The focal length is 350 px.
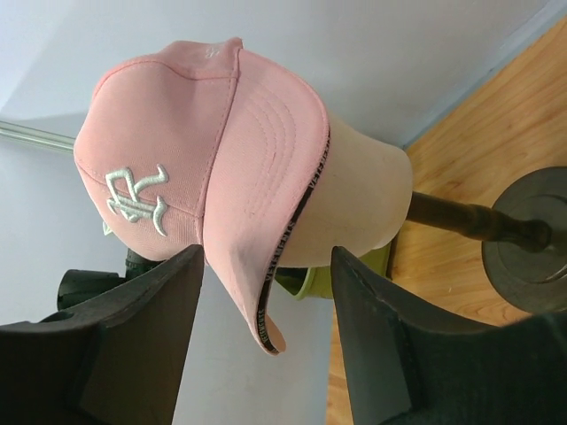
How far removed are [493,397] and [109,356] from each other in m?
0.07

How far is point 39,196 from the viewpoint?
2.757ft

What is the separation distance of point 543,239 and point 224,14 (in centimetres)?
49.2

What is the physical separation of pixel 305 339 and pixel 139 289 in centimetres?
86.6

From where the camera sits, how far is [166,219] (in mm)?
193

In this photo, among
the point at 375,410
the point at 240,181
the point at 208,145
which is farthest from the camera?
the point at 208,145

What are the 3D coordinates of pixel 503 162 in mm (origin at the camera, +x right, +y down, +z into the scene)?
(291, -62, 446)

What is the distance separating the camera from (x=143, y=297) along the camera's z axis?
3.56 inches

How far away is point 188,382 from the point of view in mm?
794

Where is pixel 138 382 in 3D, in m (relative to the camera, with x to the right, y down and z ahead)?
(-0.035, 0.042, 0.084)

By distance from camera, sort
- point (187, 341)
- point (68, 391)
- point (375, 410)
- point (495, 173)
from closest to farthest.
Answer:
point (68, 391) → point (375, 410) → point (187, 341) → point (495, 173)

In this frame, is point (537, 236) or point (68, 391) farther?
point (537, 236)

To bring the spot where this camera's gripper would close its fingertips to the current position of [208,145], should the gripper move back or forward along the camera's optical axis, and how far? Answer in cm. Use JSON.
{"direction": "forward", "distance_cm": 3.9}

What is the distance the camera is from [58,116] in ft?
2.63

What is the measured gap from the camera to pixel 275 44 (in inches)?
21.09

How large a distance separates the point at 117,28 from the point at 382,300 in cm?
62.8

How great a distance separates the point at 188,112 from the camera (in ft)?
0.65

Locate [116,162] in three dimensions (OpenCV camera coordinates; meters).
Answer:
(-0.093, -0.027, 0.195)

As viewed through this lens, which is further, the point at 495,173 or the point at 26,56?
the point at 26,56

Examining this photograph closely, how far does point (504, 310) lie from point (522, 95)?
0.899ft

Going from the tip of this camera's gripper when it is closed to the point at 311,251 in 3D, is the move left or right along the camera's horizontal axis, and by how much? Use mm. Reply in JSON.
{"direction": "right", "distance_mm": 25}

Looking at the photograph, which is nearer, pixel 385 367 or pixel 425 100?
pixel 385 367

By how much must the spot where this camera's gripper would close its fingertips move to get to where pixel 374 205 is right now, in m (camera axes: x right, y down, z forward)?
(0.065, -0.022, 0.066)

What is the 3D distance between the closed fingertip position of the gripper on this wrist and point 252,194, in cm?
2.8

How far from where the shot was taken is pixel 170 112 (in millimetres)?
199

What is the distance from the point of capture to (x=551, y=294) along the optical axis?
328 mm

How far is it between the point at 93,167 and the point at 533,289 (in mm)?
408
